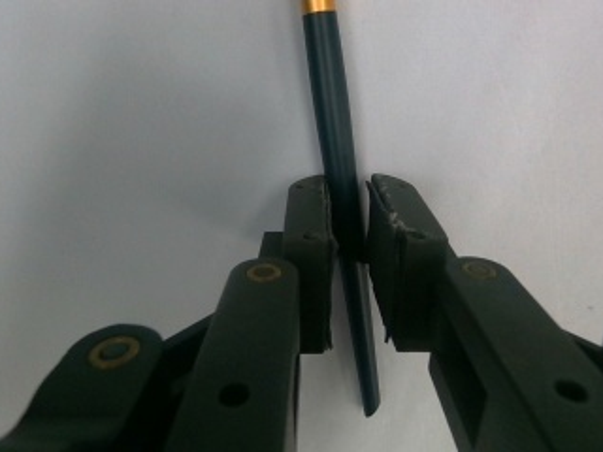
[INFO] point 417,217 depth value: 7.7 cm
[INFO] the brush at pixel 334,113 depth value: 9.5 cm
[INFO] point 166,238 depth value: 10.9 cm
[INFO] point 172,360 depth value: 6.3 cm
